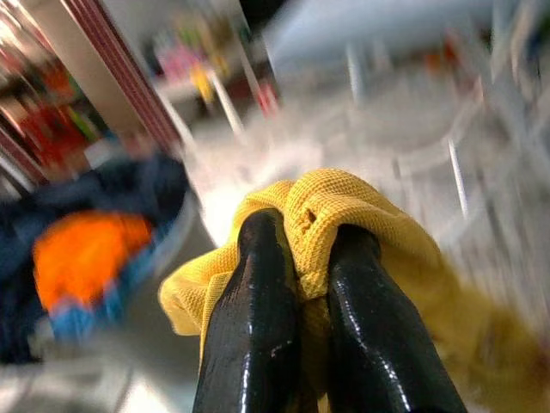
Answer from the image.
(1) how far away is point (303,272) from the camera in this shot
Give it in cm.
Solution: 6.8 centimetres
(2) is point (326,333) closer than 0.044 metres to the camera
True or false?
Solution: false
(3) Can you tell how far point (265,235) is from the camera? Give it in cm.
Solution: 7.4 centimetres
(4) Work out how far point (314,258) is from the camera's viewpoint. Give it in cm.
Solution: 6.8 centimetres
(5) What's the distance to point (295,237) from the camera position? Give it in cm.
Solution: 7.3 centimetres
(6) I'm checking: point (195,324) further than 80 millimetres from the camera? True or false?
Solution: true
